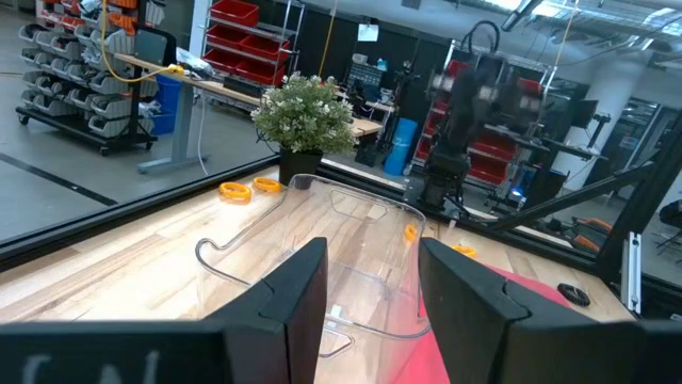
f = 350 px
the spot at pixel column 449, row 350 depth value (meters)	0.08
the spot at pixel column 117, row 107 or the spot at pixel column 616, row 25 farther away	spot at pixel column 616, row 25
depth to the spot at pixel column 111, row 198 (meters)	2.11
